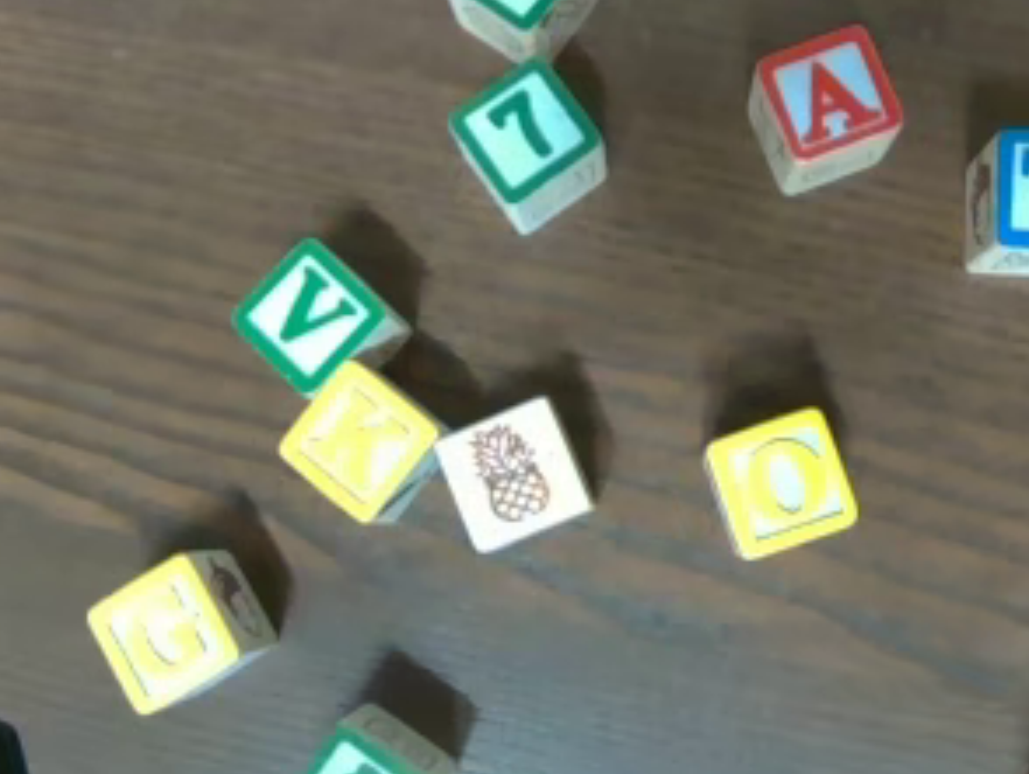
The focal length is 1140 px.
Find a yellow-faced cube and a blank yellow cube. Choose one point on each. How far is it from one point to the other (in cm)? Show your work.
Yellow-faced cube: pixel (775, 467), depth ≈ 27.5 cm
Blank yellow cube: pixel (183, 628), depth ≈ 28.0 cm
Gap in the image plane ≈ 15.0 cm
Depth gap = 28.0 - 27.5 = 0.5 cm
Total distance = sqrt(gap in the image plane^2 + depth gap^2) = sqrt(15.0^2 + 0.5^2) = 15.0 cm
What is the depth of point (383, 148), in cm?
32.4
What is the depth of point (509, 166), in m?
0.289
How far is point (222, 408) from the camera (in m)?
0.318
